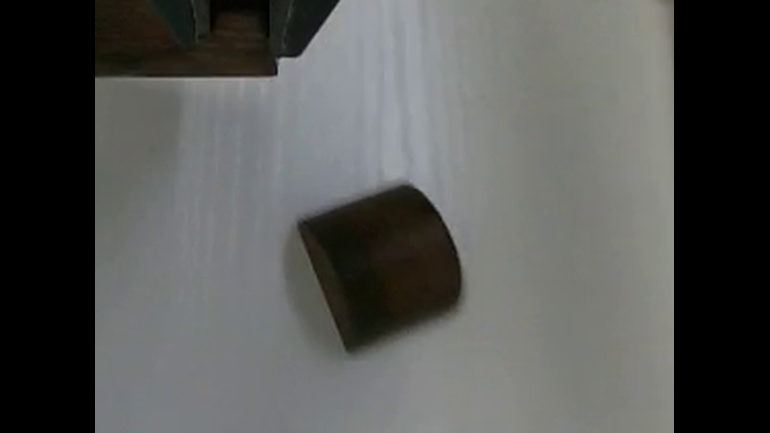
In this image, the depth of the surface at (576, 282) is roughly 221 mm.
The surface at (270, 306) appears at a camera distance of 195 mm.
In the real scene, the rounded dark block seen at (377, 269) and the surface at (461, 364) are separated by 35 mm, point to point.
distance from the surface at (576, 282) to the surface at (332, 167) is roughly 69 mm
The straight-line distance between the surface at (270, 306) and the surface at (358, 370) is 26 mm.
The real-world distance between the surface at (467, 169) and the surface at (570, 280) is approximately 38 mm.
